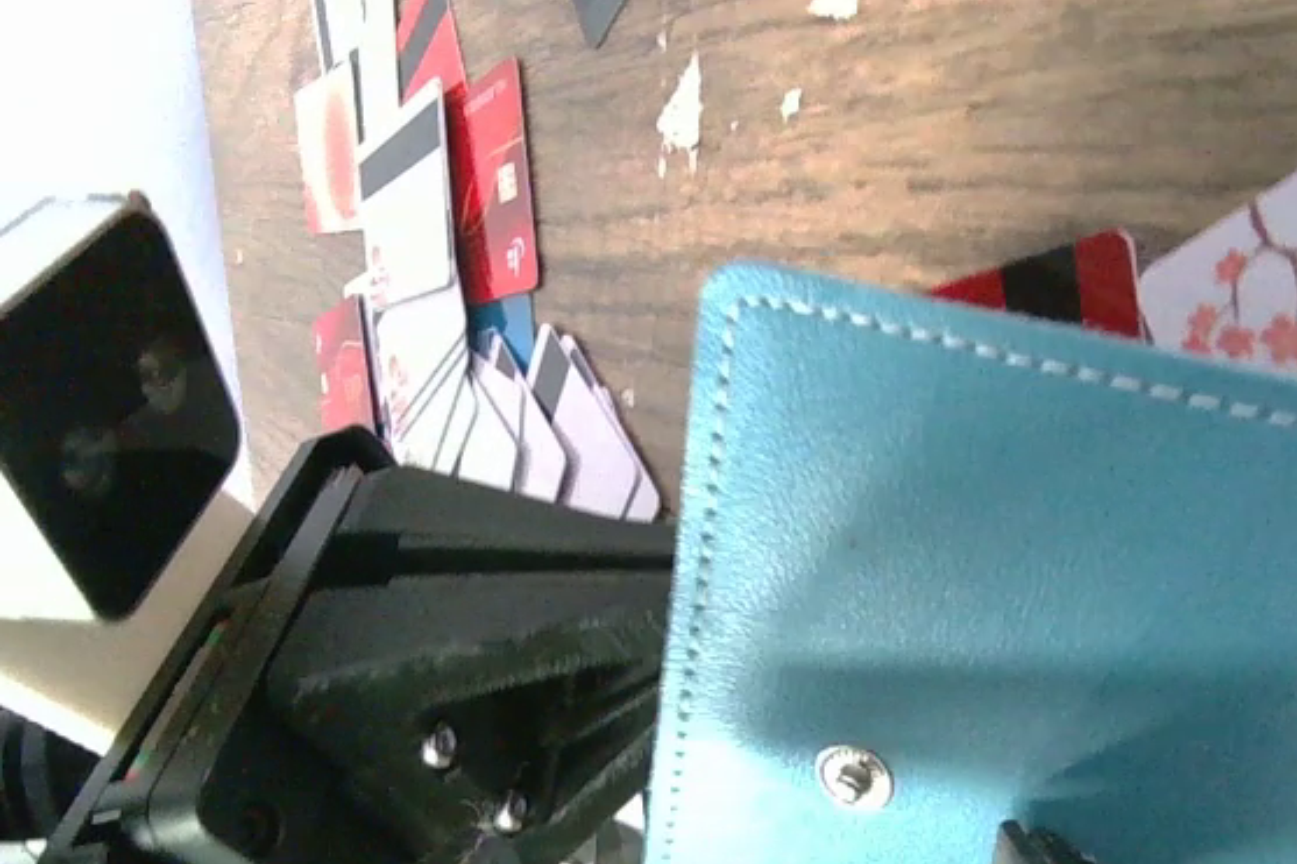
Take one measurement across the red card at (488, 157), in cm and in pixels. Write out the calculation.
True span ≈ 5.4 cm
Opposite edges: (481, 80), (501, 296)
Apparent span = √((501 − 481)² + (296 − 80)²) = 217 px
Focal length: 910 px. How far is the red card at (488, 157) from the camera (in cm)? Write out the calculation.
Distance from the camera = focal length × true span ÷ apparent span = 910 × 5.4 ÷ 217 = 22.6 cm
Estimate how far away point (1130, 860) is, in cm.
9.0
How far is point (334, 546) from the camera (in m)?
0.151
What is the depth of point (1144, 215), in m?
0.104
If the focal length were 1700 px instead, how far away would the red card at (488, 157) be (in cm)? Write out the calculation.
Distance from the camera = focal length × true span ÷ apparent span = 1700 × 5.4 ÷ 217 = 42.3 cm
